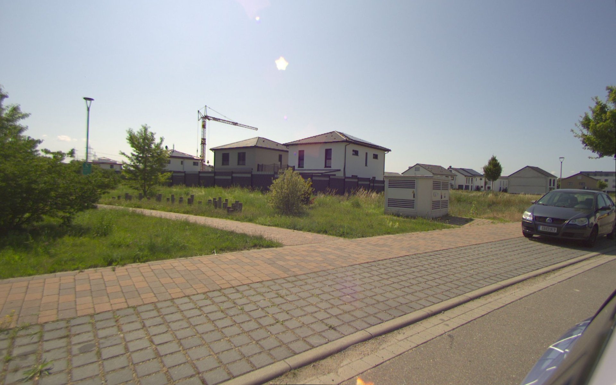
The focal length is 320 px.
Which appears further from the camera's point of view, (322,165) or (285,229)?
(322,165)

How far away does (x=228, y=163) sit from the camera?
49.2 m

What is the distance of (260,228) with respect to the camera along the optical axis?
917 centimetres

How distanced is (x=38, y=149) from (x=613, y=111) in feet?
59.2

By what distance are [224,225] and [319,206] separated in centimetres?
656

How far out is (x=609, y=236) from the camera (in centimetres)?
996

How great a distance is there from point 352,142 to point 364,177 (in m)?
6.26

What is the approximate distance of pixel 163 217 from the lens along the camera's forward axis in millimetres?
10299

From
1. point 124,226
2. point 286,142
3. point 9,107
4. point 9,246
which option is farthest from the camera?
point 286,142

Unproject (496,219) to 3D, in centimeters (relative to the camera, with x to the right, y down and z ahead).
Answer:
(797, 122, 1316)

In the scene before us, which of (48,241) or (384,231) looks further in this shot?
(384,231)

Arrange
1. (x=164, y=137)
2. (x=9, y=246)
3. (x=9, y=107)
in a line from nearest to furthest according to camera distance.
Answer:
(x=9, y=246), (x=9, y=107), (x=164, y=137)

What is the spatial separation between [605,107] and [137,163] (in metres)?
26.2

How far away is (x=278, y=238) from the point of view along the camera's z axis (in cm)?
766

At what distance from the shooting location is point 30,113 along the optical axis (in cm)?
1333

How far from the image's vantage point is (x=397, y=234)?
8.80 metres

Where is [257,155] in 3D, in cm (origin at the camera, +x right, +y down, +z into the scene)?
(-662, -458, 4578)

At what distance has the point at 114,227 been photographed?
25.8 feet

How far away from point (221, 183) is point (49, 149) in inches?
833

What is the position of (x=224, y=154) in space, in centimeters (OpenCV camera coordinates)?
(-1241, -514, 5001)

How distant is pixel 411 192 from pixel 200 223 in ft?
28.1

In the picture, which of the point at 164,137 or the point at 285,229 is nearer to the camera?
the point at 285,229

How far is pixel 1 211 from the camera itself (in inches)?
245
